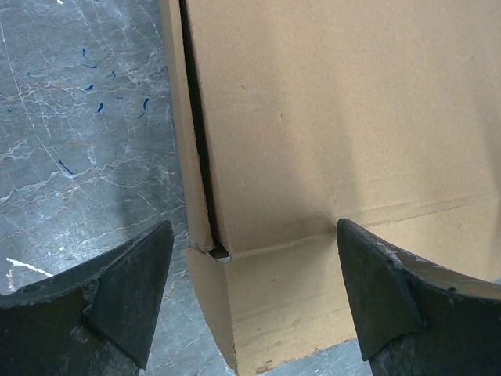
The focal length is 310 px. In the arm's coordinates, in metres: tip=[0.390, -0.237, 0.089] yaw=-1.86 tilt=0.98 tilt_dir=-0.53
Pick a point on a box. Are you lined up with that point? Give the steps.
Box: pixel (322, 111)
Spot straight below the gripper: (250, 226)
Gap right in the picture ≈ 0.038 m
Gap up in the picture ≈ 0.059 m
Picture right, in the arm's axes = (cos(yaw), sin(yaw)) = (cos(-1.86), sin(-1.86)) = (-0.285, -0.958)
Picture up, in the arm's axes = (-sin(yaw), cos(yaw)) = (0.958, -0.285)
Move = gap right · picture right + gap up · picture up = 0.038 · (-0.285, -0.958) + 0.059 · (0.958, -0.285) = (0.046, -0.053) m
New position = tip + move = (0.390, -0.237) + (0.046, -0.053) = (0.436, -0.290) m
Length of the move = √(0.046² + (-0.053)²) = 0.070 m
Lined up (within 0.02 m)? 0.070 ≥ 0.02, so no
